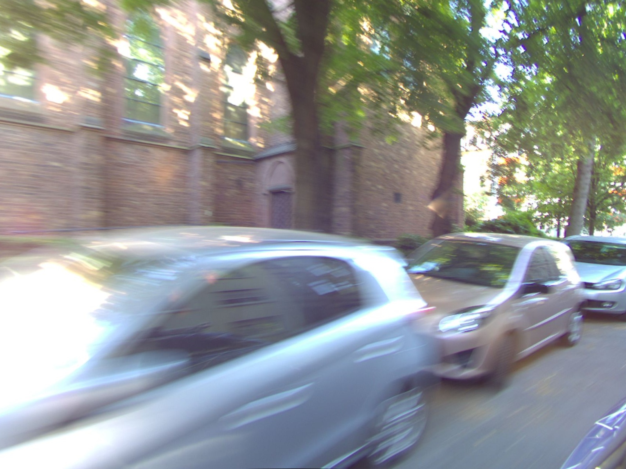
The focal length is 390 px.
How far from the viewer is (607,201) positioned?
2894 centimetres

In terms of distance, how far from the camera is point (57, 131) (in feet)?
48.1

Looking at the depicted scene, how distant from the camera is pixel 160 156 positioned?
17.4 meters

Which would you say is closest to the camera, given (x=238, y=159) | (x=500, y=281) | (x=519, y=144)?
(x=500, y=281)

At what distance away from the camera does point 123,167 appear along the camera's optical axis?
16324 mm

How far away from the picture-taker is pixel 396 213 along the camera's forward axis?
844 inches

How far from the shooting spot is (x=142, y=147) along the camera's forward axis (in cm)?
1687

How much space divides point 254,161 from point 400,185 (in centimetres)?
804

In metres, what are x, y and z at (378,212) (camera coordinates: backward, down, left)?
(-20.37, -1.12, -3.41)

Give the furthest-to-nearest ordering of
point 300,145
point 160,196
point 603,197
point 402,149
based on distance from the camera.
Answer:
point 603,197, point 402,149, point 160,196, point 300,145

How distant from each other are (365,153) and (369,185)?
5.01 ft

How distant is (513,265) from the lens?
4.43 m

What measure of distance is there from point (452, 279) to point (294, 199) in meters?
4.81

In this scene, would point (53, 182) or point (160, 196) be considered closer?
point (53, 182)

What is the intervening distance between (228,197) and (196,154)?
116 inches

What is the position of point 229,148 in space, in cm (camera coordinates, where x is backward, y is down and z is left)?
(-1981, -426, 432)

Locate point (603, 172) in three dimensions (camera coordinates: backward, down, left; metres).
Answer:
(-25.94, -3.85, -18.74)

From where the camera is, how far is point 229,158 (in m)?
19.8

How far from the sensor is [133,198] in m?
16.7

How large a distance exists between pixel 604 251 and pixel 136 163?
16.7 metres

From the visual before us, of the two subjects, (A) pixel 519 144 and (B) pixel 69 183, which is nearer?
(B) pixel 69 183

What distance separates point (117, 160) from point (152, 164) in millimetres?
1503

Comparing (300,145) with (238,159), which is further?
(238,159)
